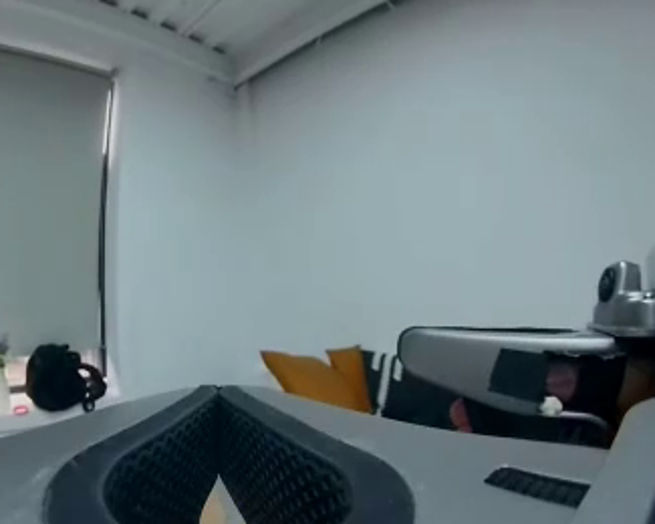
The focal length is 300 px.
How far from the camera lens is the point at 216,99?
2.125m

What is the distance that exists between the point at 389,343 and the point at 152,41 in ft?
7.979

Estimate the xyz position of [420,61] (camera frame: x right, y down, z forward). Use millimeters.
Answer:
(604, -1113, 1635)

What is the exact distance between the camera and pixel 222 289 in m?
2.132

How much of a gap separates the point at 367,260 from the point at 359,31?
149.8cm

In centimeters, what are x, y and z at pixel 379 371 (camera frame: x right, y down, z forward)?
(30.5, 59.7, 173.0)

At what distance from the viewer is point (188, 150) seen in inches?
74.28

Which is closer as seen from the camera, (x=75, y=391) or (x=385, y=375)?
(x=75, y=391)

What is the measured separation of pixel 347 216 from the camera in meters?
1.891

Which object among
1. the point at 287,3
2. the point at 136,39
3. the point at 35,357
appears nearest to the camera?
the point at 35,357

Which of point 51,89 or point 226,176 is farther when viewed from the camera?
point 226,176

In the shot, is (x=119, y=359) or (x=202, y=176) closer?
(x=119, y=359)

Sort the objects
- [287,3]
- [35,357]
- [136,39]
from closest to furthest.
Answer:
[35,357]
[136,39]
[287,3]

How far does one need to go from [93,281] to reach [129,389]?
2.334 ft

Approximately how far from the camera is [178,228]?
1.804 meters

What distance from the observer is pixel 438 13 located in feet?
5.095

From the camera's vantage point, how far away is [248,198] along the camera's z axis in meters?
2.293

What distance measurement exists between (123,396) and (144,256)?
0.865 metres

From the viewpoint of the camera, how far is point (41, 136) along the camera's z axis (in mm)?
1128

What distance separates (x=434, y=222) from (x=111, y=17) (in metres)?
2.297

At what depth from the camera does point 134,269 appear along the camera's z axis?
1525 mm

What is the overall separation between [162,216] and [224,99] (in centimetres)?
120.1

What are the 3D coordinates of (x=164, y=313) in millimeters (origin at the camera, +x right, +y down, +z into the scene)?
(-989, 344, 1703)
